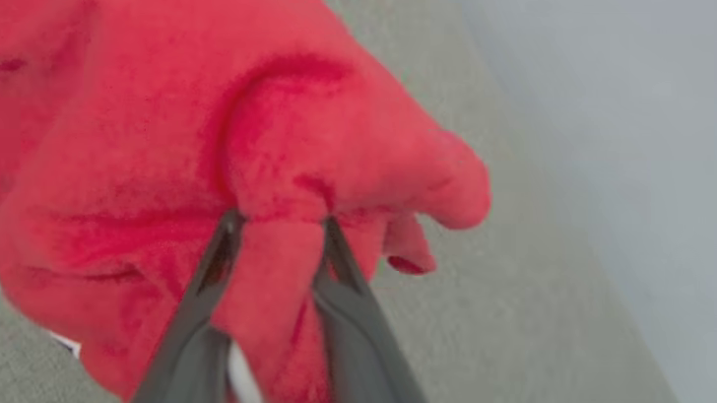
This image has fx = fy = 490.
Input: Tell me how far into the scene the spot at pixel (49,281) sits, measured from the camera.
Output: Approximately 107 mm
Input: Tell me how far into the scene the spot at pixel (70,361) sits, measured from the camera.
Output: Approximately 184 mm
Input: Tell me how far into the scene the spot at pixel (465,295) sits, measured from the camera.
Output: Approximately 289 mm
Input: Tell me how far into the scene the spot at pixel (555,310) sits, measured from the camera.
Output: Approximately 328 mm
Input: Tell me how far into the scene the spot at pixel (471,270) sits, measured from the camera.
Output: Approximately 295 mm
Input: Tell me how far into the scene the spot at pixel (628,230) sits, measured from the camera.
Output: Approximately 525 mm
